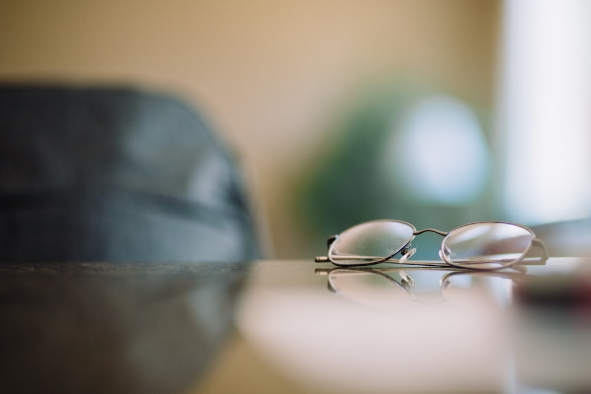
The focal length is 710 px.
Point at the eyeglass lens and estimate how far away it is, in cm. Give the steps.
Location: (486, 244)
Edge pixels: (441, 249), (532, 238)
Apparent span = √((532 − 441)² + (249 − 238)²) = 92 px
True span ≈ 5.2 cm
Depth = focal length × true span / apparent span = 710 × 5.2 / 92 = 40.1 cm
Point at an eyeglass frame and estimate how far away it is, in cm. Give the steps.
Location: (445, 261)
Edge pixels: (315, 258), (546, 247)
Apparent span = √((546 − 315)² + (258 − 247)²) = 231 px
True span ≈ 13.5 cm
Depth = focal length × true span / apparent span = 710 × 13.5 / 231 = 41.5 cm
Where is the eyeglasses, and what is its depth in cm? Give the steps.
Location: (451, 251)
Edge pixels: (315, 259), (544, 244)
Apparent span = √((544 − 315)² + (259 − 244)²) = 229 px
True span ≈ 13.2 cm
Depth = focal length × true span / apparent span = 710 × 13.2 / 229 = 40.9 cm
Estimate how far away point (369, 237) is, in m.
0.424
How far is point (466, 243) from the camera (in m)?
0.402
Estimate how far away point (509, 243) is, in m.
0.394
